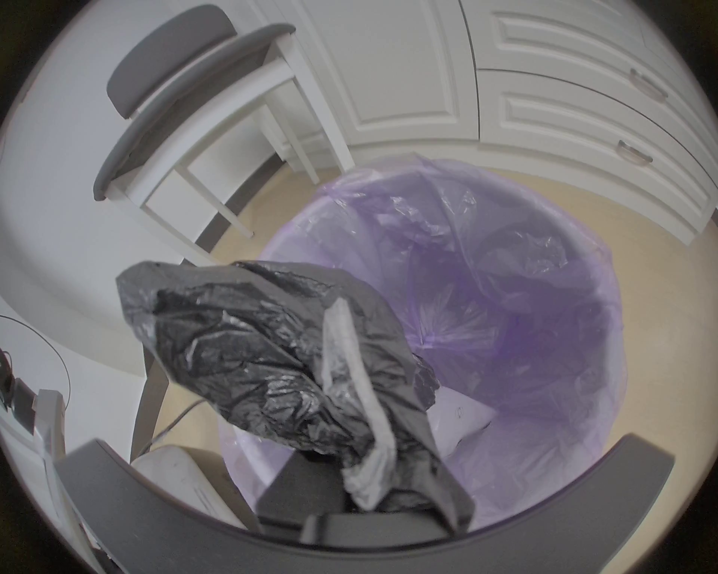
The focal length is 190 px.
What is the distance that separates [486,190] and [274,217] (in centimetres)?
72.9

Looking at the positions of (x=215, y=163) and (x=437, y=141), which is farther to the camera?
(x=215, y=163)

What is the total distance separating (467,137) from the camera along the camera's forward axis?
0.374 m

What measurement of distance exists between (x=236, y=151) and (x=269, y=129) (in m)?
0.268

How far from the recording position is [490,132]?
328 millimetres

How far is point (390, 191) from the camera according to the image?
0.135 meters

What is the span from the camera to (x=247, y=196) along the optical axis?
0.863m

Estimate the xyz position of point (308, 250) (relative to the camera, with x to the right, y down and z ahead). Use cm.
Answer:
(-4.2, -3.0, 15.6)

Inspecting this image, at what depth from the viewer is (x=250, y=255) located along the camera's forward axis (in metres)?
0.616

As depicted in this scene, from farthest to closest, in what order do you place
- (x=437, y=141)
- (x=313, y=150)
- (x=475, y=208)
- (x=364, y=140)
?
(x=313, y=150), (x=364, y=140), (x=437, y=141), (x=475, y=208)

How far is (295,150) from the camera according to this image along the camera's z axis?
551 millimetres

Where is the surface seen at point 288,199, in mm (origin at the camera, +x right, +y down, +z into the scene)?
(-281, -348, 705)

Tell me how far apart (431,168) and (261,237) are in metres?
0.669

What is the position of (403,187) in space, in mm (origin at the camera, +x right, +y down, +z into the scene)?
(33, -73, 130)

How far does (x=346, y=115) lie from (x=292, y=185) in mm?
398

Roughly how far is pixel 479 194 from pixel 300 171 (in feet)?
3.036

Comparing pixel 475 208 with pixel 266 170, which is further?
pixel 266 170

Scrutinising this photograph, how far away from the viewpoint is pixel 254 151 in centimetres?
80.6

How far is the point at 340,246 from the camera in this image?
163mm

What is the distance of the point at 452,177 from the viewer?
4.46 inches

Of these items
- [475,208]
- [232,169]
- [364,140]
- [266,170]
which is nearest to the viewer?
[475,208]

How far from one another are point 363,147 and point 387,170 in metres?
0.580

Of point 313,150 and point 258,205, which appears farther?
point 258,205
